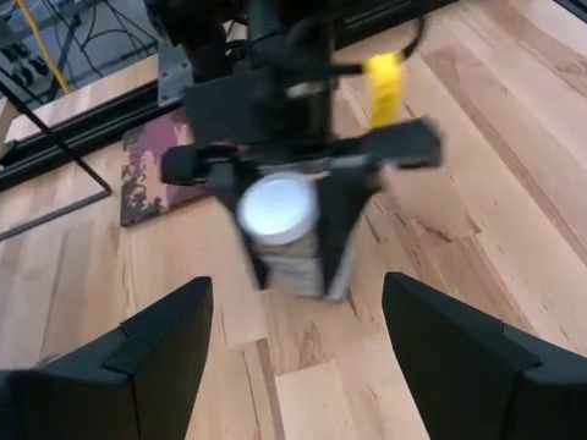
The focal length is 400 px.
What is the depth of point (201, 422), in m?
0.282
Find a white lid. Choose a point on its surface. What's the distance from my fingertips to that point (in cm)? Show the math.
Where the fingertips would meet: at (304, 293), depth: about 11.0 cm
White lid: at (279, 207), depth: about 23.8 cm
Ahead = object depth - fingertip depth = 23.8 - 11.0 = 12.8 cm
Right of the fingertips: about -0.3 cm
Down from the fingertips: about -2.9 cm
Straight-line distance = sqrt(ahead^2 + right^2 + down^2) = sqrt(12.8^2 + (-0.3)^2 + (-2.9)^2) = 13.1 cm
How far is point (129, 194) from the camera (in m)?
0.438
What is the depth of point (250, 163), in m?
0.266
